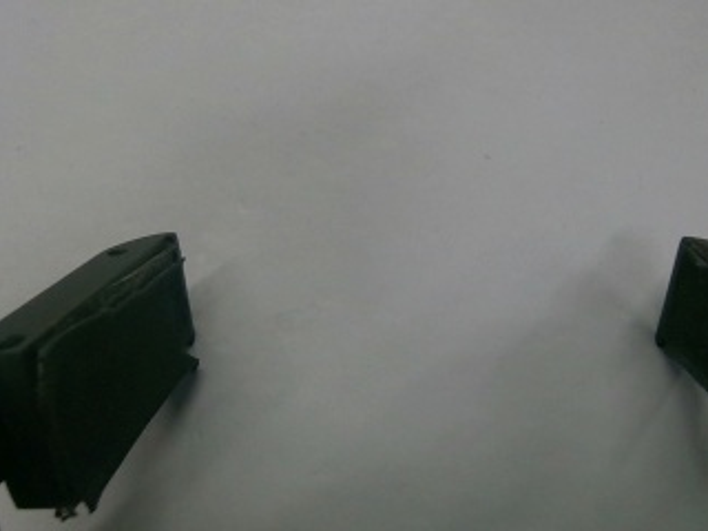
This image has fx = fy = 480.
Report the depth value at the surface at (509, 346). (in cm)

About 9.4 cm from the camera.

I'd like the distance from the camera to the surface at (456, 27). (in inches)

It's roughly 5.0 in from the lens.

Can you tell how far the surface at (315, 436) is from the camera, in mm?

The depth is 89 mm.

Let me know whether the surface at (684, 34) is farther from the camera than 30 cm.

no

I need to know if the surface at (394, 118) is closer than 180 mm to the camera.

yes

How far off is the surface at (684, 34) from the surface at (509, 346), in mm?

The distance is about 103 mm.

